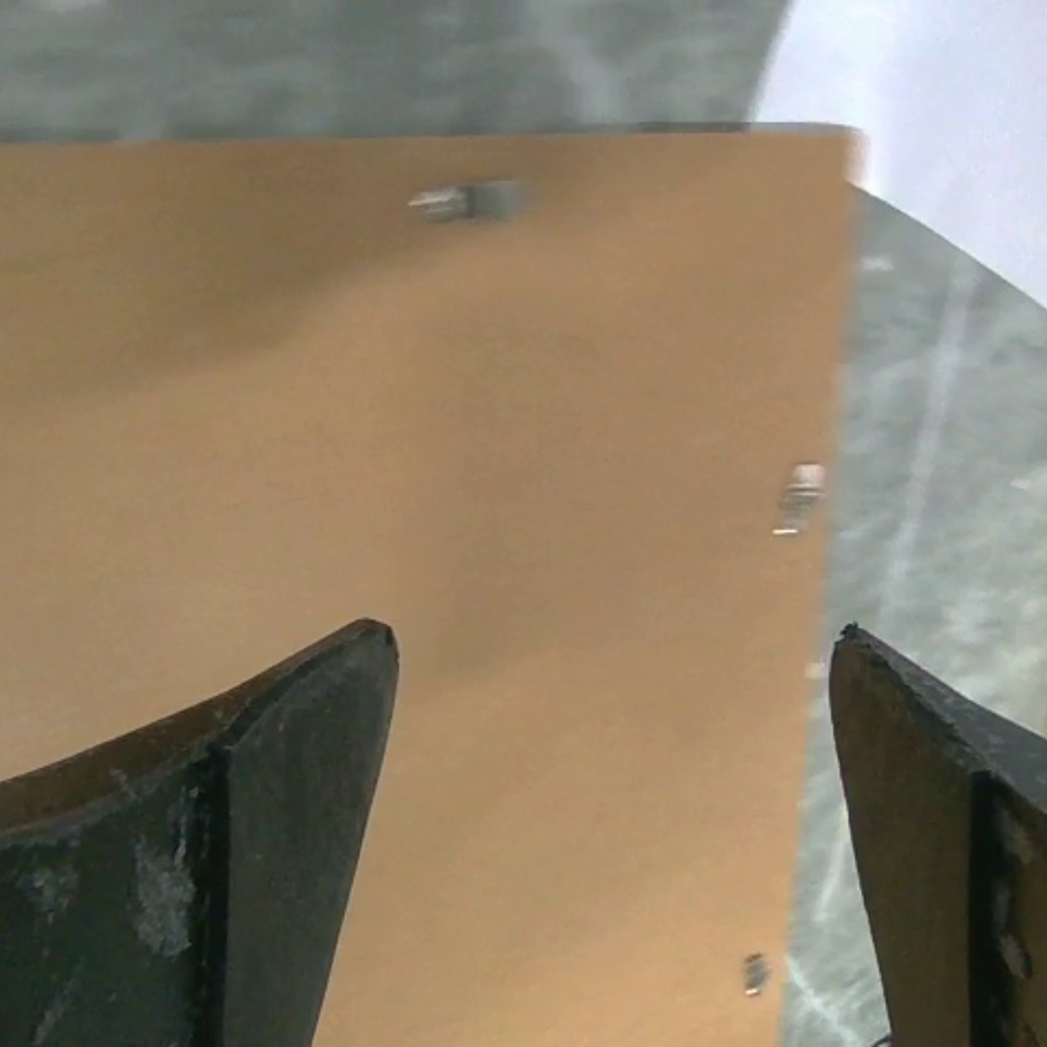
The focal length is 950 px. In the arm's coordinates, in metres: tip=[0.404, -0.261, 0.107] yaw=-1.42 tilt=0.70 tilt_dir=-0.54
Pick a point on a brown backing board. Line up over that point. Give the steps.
Brown backing board: at (169, 413)
Going straight down, the gripper lands at: (438, 476)
Gap right in the image: about -0.056 m
Gap up in the image: about 0.022 m
Image right, in the arm's axes = (cos(yaw), sin(yaw)) = (cos(-1.42), sin(-1.42)) = (0.150, -0.989)
Image up, in the arm's axes = (-sin(yaw), cos(yaw)) = (0.989, 0.150)
Move = gap right * image right + gap up * image up = -0.056 * (0.150, -0.989) + 0.022 * (0.989, 0.150) = (0.013, 0.059) m
New position = tip + move = (0.404, -0.261) + (0.013, 0.059) = (0.417, -0.202) m
Length of the move = sqrt(0.013^2 + 0.059^2) = 0.060 m
Lined up before moving (within 0.02 m)? 0.060 >= 0.02, so no
